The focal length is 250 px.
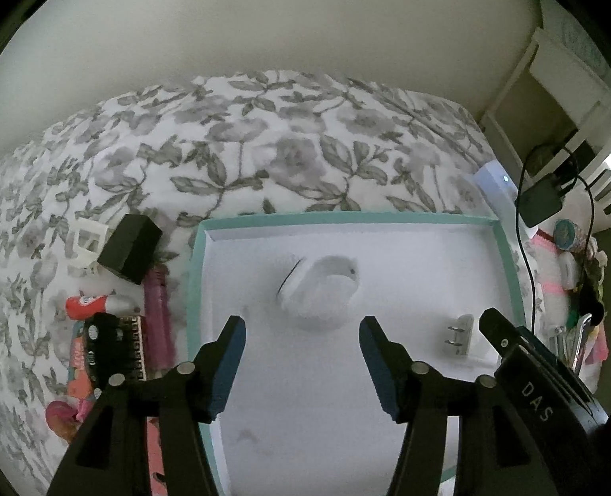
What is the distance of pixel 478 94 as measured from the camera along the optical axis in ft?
1.126

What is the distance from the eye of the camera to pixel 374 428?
14.5 centimetres

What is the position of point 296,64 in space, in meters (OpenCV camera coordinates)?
(-0.013, -0.309, 0.325)

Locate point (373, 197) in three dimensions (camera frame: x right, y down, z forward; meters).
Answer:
(0.065, -0.049, 0.228)

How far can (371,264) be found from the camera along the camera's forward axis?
19.7 centimetres

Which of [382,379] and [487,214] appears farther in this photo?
[487,214]

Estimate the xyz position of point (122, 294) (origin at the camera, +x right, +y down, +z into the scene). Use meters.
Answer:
(-0.160, 0.039, 0.167)

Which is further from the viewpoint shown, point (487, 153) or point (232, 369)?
point (487, 153)

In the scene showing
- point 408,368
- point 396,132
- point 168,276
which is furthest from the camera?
point 396,132

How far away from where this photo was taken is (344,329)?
175 mm

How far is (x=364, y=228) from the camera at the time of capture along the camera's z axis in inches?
7.96

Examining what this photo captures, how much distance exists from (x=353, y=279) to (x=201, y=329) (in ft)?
0.397

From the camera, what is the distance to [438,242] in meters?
0.213

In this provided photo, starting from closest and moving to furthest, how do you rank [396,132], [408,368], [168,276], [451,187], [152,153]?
[408,368] < [168,276] < [152,153] < [451,187] < [396,132]

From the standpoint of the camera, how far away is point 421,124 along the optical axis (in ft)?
0.957

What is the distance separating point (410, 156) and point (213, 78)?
308mm

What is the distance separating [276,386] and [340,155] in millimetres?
219

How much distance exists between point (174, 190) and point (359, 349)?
21.7cm

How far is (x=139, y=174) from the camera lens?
0.211 meters

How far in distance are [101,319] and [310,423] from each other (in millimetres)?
167

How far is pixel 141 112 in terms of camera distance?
0.257 meters

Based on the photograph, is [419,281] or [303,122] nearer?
[419,281]

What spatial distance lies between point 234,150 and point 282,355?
195 millimetres
